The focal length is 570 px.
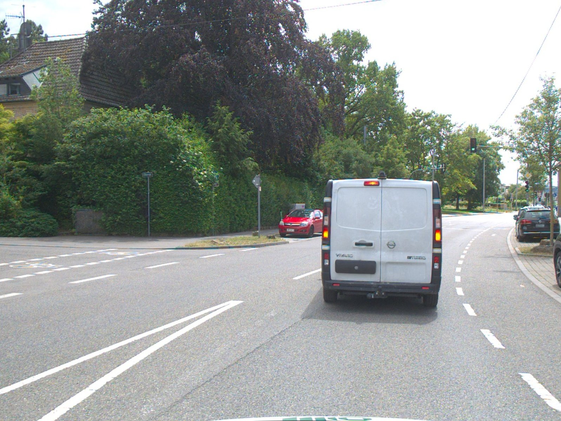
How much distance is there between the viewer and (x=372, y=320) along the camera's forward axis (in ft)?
25.6

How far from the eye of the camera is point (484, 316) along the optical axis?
8137mm

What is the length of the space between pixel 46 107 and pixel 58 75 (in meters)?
7.10

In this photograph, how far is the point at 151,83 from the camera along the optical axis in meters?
33.4

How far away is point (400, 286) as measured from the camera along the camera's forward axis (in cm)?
817

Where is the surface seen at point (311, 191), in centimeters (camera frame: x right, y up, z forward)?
(225, 132, 4069)

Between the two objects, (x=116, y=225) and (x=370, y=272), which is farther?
(x=116, y=225)

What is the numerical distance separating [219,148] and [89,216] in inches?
375

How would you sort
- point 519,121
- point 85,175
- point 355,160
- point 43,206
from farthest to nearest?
point 355,160, point 43,206, point 85,175, point 519,121

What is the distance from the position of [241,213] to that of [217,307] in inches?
879

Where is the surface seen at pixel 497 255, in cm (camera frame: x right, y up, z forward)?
(719, -144, 1859)

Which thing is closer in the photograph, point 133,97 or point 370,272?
point 370,272

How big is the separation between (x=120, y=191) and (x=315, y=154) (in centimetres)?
2331

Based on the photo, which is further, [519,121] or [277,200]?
[277,200]

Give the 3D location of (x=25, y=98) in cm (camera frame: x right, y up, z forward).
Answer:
(-1469, 616, 3303)

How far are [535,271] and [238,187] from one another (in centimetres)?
1912

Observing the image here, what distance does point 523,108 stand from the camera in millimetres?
19703

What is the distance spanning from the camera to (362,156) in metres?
48.3

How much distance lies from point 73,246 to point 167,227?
5443 mm

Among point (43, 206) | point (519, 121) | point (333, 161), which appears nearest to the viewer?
point (519, 121)

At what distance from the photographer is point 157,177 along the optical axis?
85.8 feet

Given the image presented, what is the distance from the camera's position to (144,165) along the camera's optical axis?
26093 mm

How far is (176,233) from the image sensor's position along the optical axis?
26.6 meters
